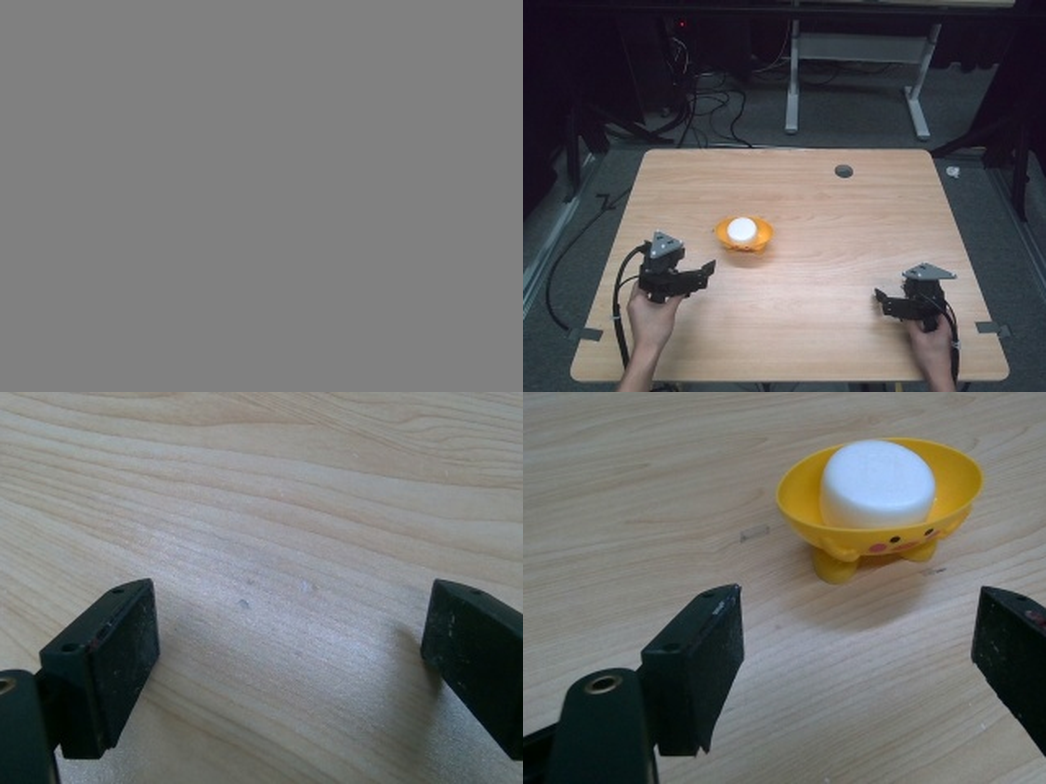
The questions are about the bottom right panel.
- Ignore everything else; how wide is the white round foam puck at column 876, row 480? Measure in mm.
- Approx. 63 millimetres
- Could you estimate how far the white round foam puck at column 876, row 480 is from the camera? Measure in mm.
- Approx. 193 millimetres
